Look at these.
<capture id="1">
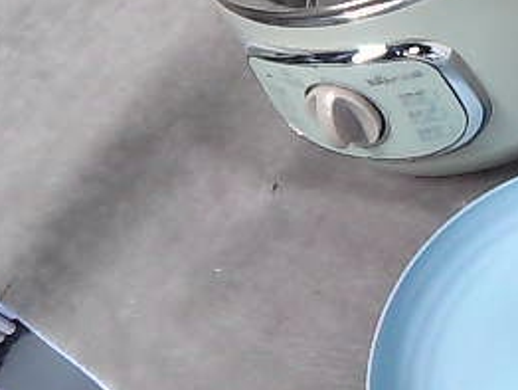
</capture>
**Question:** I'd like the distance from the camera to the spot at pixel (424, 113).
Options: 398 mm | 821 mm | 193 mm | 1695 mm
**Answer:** 398 mm

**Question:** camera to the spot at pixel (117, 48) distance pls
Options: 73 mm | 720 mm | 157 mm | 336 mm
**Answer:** 720 mm

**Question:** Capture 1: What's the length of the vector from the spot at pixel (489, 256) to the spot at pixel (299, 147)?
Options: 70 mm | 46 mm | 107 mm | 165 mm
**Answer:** 165 mm

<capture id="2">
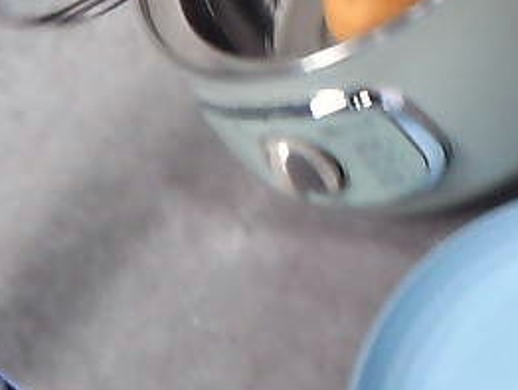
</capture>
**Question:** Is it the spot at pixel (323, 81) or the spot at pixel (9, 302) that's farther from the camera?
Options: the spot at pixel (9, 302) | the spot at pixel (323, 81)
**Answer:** the spot at pixel (9, 302)

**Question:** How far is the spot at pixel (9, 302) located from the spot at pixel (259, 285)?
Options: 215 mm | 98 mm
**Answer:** 215 mm

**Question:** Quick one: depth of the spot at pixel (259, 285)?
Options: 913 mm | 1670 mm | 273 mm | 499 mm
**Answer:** 499 mm

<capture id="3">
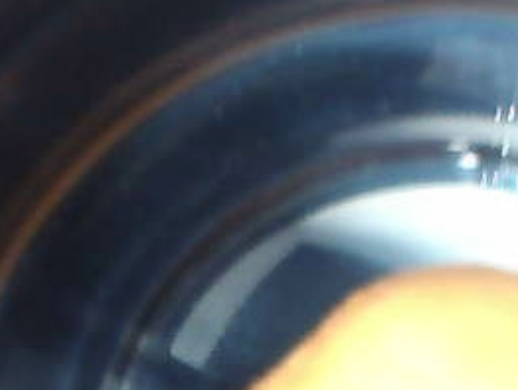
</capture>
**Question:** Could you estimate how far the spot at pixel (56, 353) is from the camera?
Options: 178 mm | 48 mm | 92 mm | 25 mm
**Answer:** 178 mm

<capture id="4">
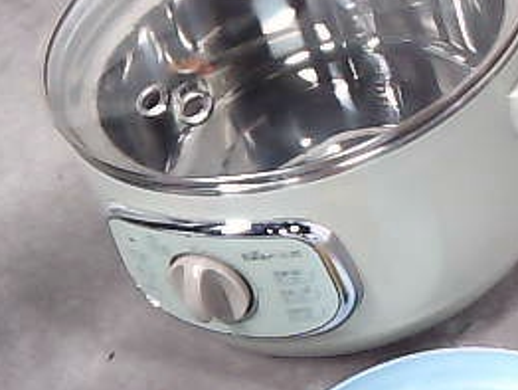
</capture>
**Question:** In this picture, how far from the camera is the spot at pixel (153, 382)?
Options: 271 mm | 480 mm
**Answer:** 480 mm

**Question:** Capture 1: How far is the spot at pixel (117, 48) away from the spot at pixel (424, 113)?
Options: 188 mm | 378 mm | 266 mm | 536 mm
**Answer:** 378 mm

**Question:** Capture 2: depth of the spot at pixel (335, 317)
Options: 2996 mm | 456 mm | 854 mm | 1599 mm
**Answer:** 456 mm

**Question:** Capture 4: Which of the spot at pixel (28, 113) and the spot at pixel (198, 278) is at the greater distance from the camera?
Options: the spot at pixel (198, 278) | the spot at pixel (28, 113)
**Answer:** the spot at pixel (28, 113)

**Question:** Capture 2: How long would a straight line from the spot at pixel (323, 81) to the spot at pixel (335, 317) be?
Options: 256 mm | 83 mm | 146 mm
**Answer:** 146 mm

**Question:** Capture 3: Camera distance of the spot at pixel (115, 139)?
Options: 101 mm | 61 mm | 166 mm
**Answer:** 166 mm

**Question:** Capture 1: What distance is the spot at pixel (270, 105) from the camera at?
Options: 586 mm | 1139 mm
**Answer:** 586 mm

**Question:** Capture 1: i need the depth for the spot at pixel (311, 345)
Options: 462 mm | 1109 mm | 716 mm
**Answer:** 462 mm

